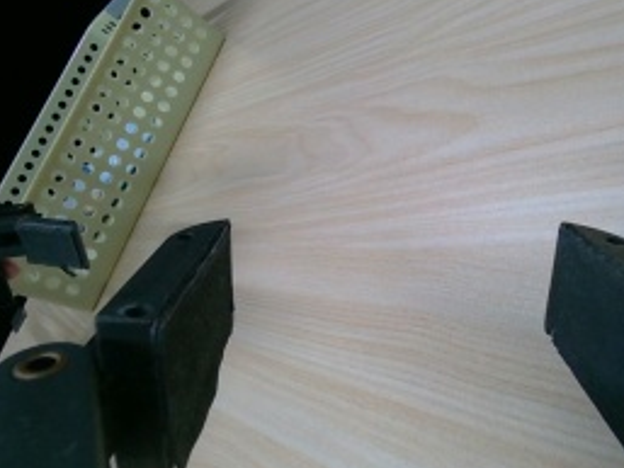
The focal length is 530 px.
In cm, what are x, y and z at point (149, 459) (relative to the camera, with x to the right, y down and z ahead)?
(-2.2, 3.0, 7.2)

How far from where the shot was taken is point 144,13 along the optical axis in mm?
451

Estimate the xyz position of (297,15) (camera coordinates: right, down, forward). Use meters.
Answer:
(-0.010, -0.155, 0.370)

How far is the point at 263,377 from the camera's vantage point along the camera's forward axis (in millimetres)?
228

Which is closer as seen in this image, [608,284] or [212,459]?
[608,284]

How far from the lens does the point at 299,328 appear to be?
0.731 feet

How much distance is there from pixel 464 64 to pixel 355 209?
0.247ft

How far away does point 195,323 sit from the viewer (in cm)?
8.0

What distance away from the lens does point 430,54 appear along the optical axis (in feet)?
0.76

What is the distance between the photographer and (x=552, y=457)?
0.415ft

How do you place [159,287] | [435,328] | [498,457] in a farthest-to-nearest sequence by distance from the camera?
[435,328] > [498,457] > [159,287]

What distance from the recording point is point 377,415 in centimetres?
17.3

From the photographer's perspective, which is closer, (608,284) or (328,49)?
(608,284)

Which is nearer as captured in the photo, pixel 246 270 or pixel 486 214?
pixel 486 214

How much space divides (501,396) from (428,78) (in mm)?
139

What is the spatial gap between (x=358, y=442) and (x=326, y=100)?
0.592ft

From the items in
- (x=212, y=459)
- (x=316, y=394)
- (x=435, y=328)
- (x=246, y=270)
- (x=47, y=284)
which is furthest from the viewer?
(x=47, y=284)

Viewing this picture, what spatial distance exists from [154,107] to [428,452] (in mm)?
374

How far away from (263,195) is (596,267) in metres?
0.23

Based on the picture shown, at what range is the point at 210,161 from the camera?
37.9 centimetres

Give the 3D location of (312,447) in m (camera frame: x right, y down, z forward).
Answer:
(0.000, 0.075, 0.189)

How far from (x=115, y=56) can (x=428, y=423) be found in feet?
1.24

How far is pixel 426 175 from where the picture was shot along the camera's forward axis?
0.20 meters
